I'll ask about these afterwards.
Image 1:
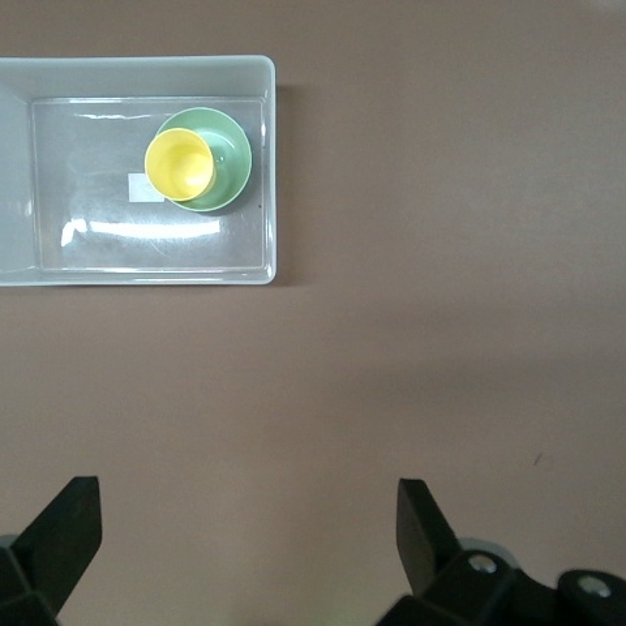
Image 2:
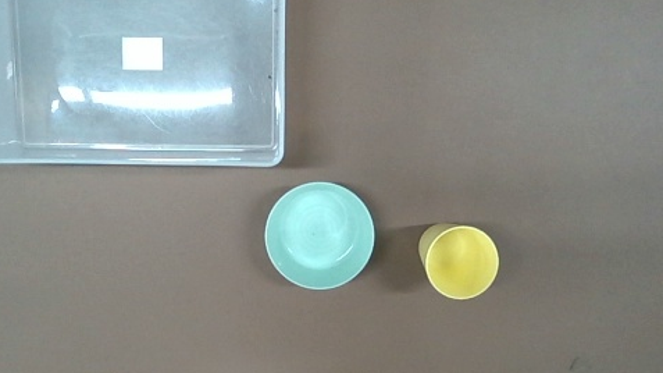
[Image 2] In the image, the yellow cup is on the right.
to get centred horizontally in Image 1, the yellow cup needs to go right.
